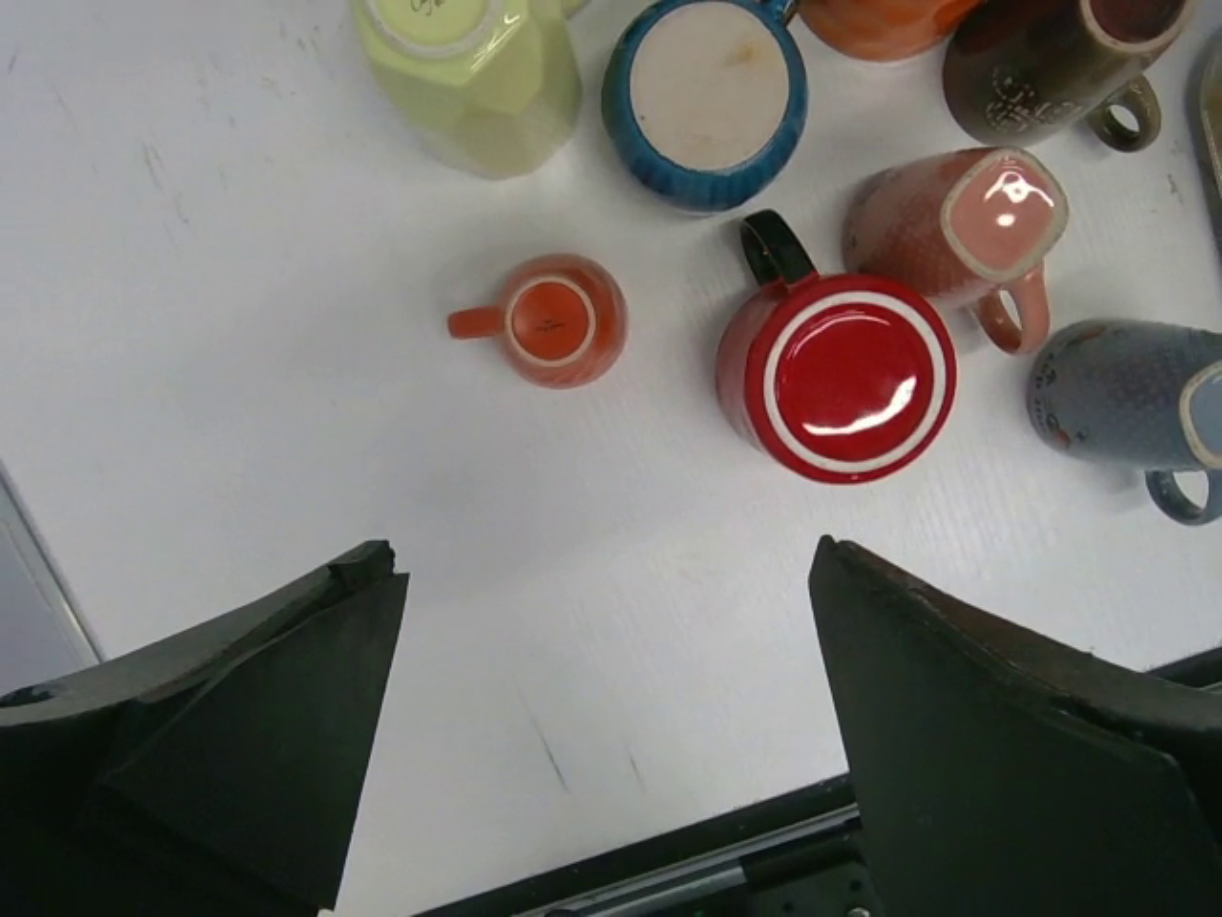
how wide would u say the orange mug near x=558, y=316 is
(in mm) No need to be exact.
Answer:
61 millimeters.
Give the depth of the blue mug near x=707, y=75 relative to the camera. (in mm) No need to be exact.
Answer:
287 millimeters.
